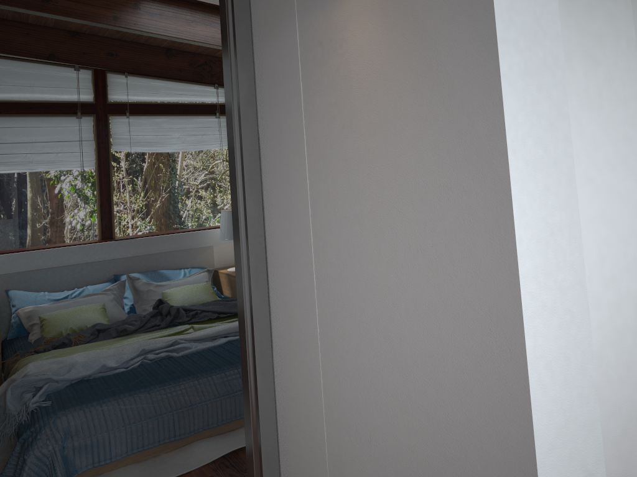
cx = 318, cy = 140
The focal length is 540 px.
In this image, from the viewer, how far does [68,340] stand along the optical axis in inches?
144

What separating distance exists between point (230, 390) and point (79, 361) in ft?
3.16

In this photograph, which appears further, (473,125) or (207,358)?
(207,358)

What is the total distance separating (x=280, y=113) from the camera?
1.32 meters

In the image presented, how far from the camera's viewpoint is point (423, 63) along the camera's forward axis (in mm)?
904

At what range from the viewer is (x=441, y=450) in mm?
891

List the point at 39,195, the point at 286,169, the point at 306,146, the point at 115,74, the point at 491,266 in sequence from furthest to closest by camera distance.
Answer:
the point at 115,74 > the point at 39,195 > the point at 286,169 > the point at 306,146 > the point at 491,266

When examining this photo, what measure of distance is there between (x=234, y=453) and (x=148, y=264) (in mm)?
2671

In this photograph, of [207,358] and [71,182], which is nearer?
[207,358]

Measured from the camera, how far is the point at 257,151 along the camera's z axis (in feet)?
4.65

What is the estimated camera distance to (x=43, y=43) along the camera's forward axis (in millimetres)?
5001

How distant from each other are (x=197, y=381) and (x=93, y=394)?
54 centimetres

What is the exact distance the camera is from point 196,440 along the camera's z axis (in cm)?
287

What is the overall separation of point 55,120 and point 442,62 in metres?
4.84

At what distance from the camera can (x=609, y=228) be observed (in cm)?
185

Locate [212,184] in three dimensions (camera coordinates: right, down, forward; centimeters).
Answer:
(-112, 47, 572)

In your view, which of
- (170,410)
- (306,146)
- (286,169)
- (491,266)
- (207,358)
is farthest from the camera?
(207,358)

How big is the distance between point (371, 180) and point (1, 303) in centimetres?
455

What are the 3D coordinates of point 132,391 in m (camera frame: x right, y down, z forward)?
(-0.99, 1.34, 2.89)

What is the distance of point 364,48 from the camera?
3.41ft

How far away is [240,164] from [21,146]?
13.6ft

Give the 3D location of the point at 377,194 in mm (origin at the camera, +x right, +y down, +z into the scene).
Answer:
(111, 102, 1014)
